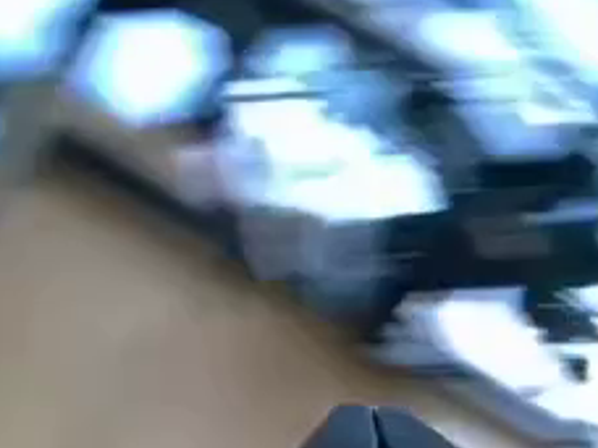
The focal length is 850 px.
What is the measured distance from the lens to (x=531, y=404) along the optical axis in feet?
2.761

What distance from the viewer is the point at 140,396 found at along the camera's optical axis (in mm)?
555

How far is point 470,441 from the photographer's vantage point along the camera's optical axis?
75.8 centimetres

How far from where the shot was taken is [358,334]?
2.566 feet

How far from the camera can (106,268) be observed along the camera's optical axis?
639 millimetres

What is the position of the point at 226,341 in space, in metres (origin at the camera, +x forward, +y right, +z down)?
(0.658, -0.056, 0.093)

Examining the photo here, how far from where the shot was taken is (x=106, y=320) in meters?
0.594

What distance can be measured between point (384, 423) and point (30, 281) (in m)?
0.521

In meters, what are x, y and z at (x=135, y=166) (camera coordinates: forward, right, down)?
(0.747, -0.143, -0.049)

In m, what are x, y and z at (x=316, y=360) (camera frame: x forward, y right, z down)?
(0.713, 0.015, 0.116)

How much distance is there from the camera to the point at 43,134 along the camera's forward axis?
0.660m

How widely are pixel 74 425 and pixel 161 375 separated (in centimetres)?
9.0

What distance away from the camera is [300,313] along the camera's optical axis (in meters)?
0.751

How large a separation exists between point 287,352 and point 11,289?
232 millimetres

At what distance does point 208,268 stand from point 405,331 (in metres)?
0.202

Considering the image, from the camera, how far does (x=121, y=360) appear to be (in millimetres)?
572
